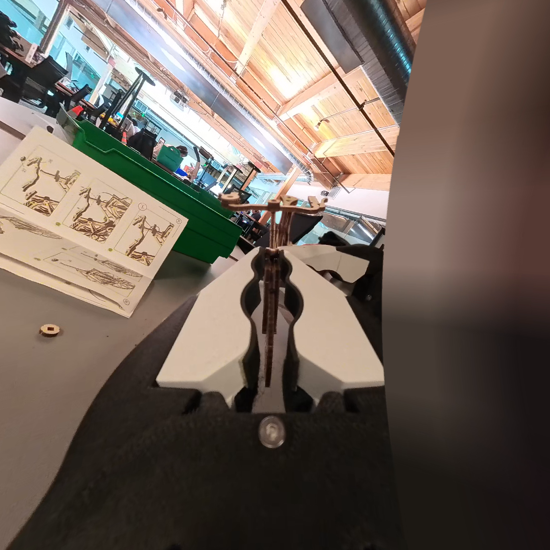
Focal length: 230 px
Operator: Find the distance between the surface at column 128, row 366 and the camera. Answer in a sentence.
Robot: In this image, the depth of the surface at column 128, row 366 is roughly 6.7 centimeters.
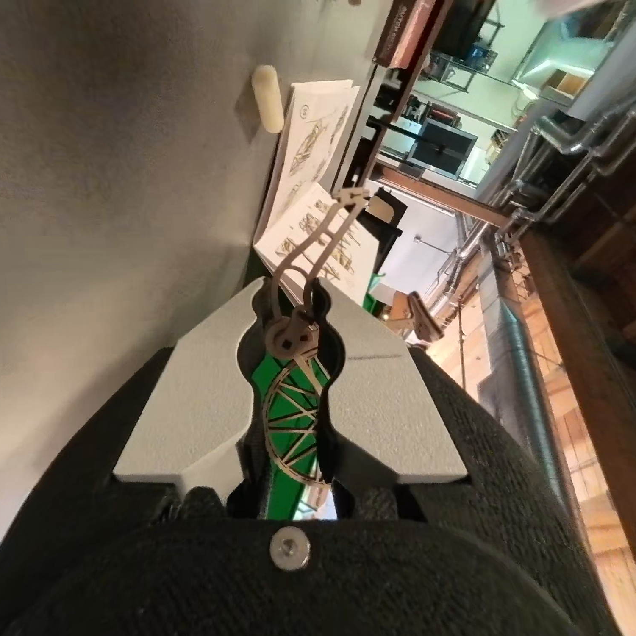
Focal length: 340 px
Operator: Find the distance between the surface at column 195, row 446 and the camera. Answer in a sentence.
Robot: In this image, the depth of the surface at column 195, row 446 is roughly 6.8 centimeters.
